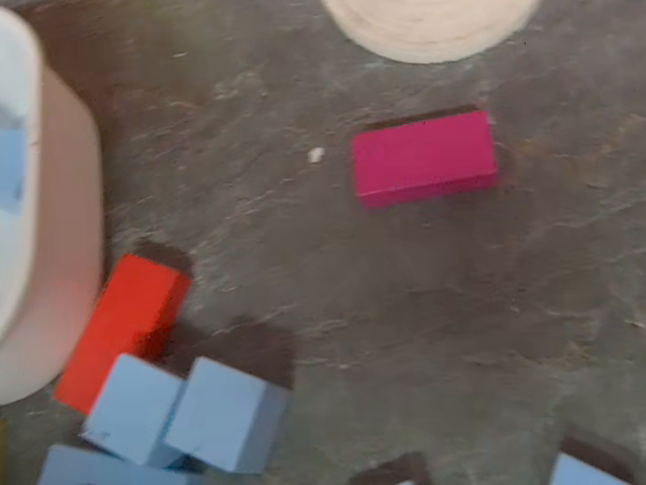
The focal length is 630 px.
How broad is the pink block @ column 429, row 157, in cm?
Just about 3.1 cm.
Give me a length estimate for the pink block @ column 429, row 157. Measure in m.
It's about 0.060 m long.
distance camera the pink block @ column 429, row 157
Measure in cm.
26.7 cm from the camera.
